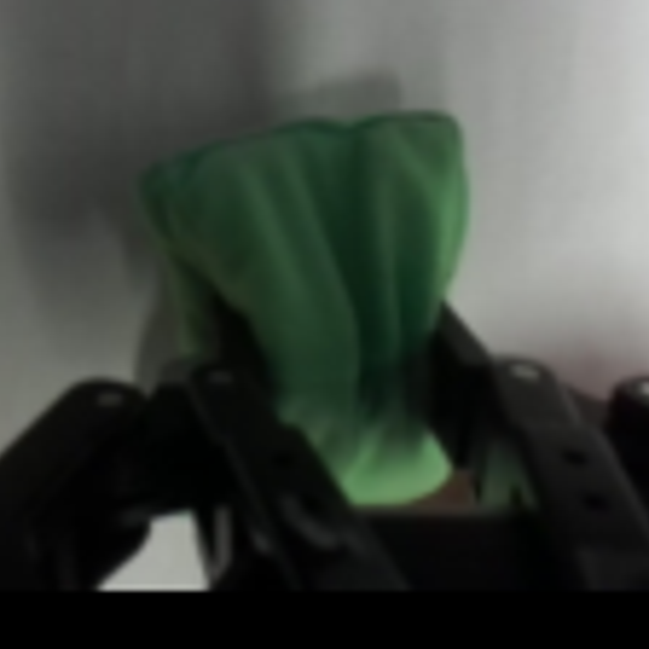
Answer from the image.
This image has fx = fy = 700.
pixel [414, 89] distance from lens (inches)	7.7
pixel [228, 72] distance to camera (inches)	6.9
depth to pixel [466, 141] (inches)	8.1
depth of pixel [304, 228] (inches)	5.6
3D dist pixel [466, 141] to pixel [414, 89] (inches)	0.9
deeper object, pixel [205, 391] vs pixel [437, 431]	pixel [437, 431]
